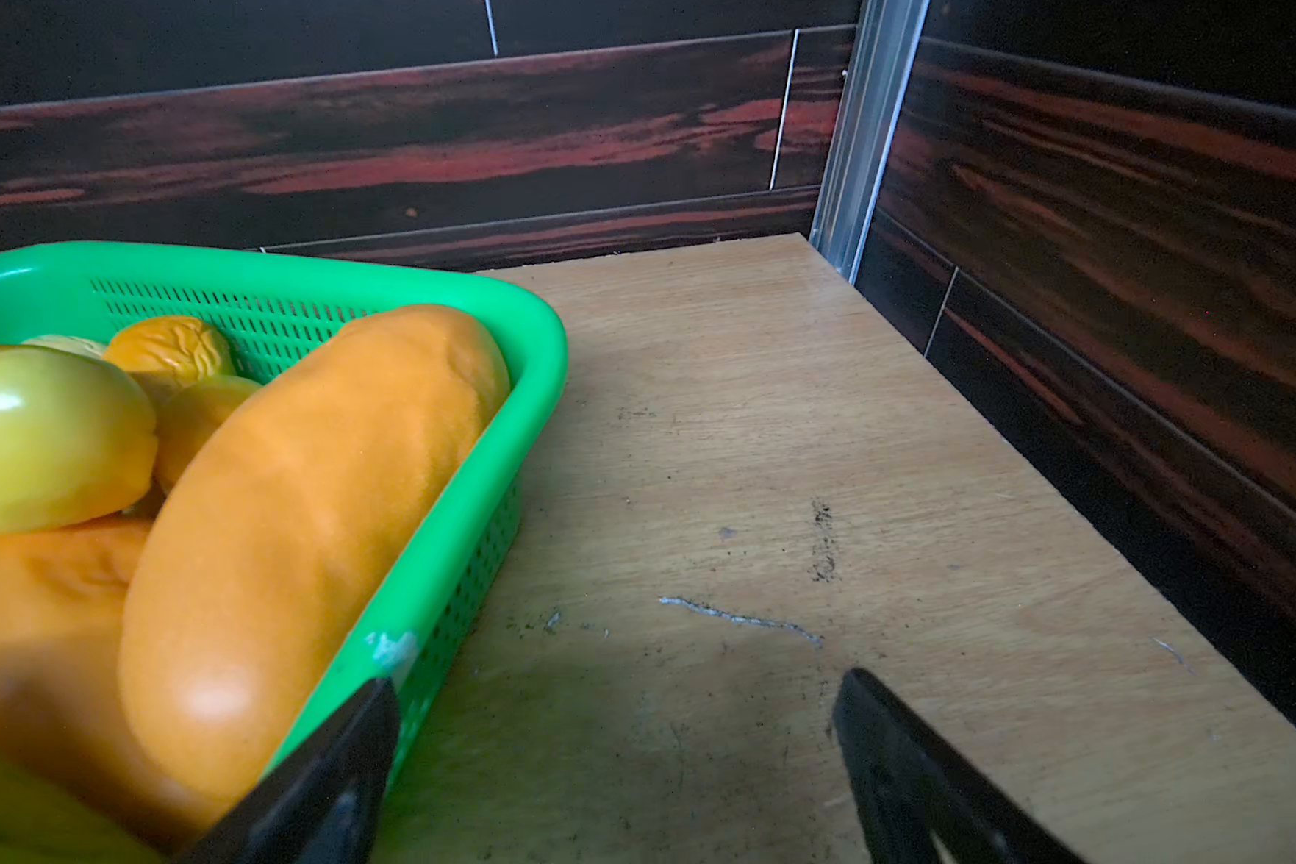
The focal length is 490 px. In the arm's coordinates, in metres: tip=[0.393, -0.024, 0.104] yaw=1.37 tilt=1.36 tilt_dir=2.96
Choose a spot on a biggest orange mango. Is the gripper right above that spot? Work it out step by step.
Biggest orange mango: at (302, 532)
Going straight down, the gripper lands at: (624, 842)
Error right in the picture ≈ -0.078 m
Error up in the picture ≈ 0.039 m
Picture right, in the arm's axes = (cos(yaw), sin(yaw)) = (cos(1.37), sin(1.37)) = (0.199, 0.980)
Picture up, in the arm's axes = (-sin(yaw), cos(yaw)) = (-0.980, 0.199)
Move = error right × picture right + error up × picture up = -0.078 × (0.199, 0.980) + 0.039 × (-0.980, 0.199) = (-0.054, -0.069) m
Goal = tip + move = (0.393, -0.024) + (-0.054, -0.069) = (0.339, -0.093) m
Length of the move = √((-0.054)² + (-0.069)²) = 0.088 m
Lined up (within 0.02 m)? 0.088 ≥ 0.02, so no
